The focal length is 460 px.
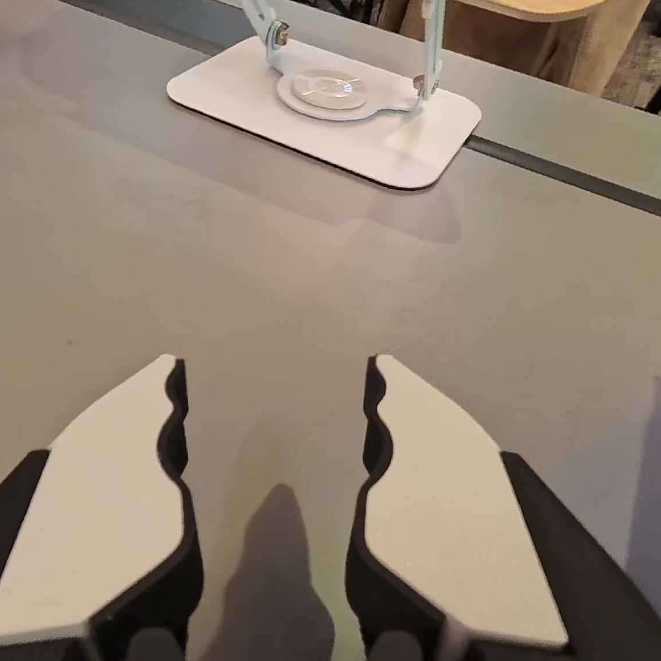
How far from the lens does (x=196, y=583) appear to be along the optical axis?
0.227 ft

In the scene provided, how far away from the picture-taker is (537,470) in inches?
8.18

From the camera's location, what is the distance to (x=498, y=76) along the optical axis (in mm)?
505

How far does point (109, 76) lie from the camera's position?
390 mm

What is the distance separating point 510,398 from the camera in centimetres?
23.3

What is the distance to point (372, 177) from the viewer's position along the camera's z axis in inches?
13.49

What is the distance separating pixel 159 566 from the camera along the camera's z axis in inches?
2.42

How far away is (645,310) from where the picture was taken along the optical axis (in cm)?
29.8

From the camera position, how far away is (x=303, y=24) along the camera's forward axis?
52.5 centimetres
